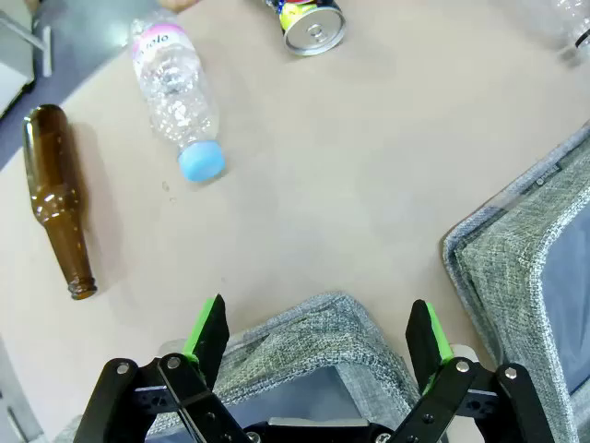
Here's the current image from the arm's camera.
**Question:** What depth would a depth sensor at the camera report for the spot at pixel (486, 39), in inches? Round it. Leave out the unit.
**Answer:** 9

**Question:** Taking the spot at pixel (444, 133) as the reference, how far behind it is the spot at pixel (49, 42) in depth, in inches? Round it. Leave out the unit.
**Answer:** 37

**Question:** From the spot at pixel (424, 263), how far is the spot at pixel (444, 133), in inches? Round it. Leave out the unit.
**Answer:** 4

**Question:** What's the length of the vector from the spot at pixel (49, 42) to the spot at pixel (25, 144), in inches? Round it. Leave out the unit.
**Answer:** 64

**Question:** I'm wondering how far the spot at pixel (486, 39) is from the spot at pixel (354, 299). Report lengths in inches. Round it. Leave out the unit.
**Answer:** 10

**Question:** Let me know whether the spot at pixel (291, 392) is farther from the camera than 19 in.
**Answer:** Nope

